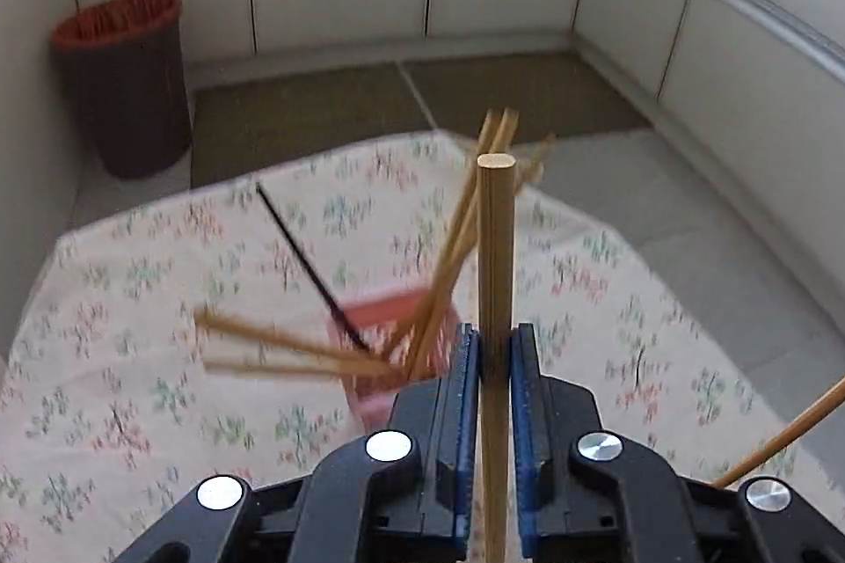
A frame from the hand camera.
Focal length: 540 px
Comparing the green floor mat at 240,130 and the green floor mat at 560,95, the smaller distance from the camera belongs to the green floor mat at 240,130.
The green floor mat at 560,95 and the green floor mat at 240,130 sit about 0.730m from each other.
